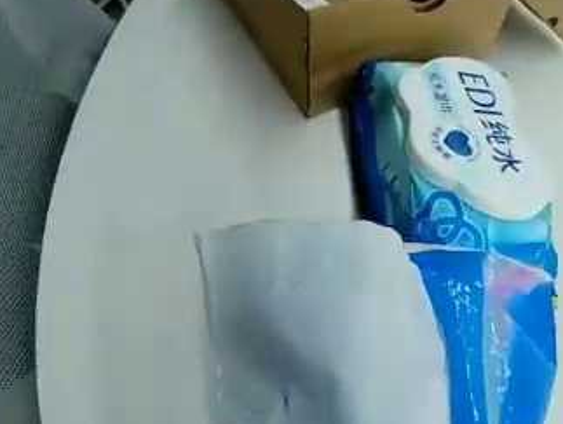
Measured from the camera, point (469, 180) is 5.6 inches away.
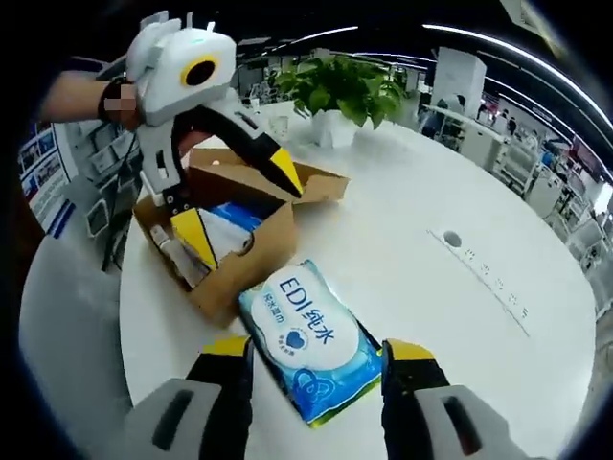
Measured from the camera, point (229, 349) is 3.2 inches away.
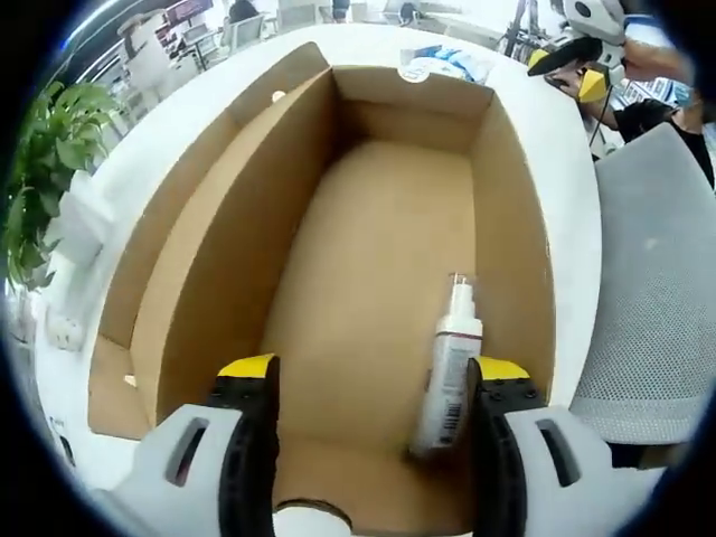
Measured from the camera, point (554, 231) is 7.6 inches away.
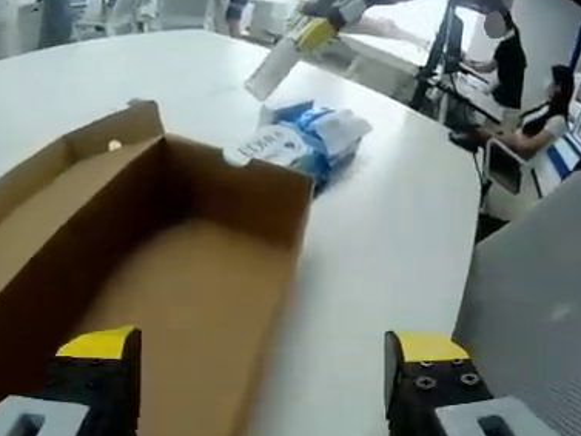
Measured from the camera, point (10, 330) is 5.3 inches away.
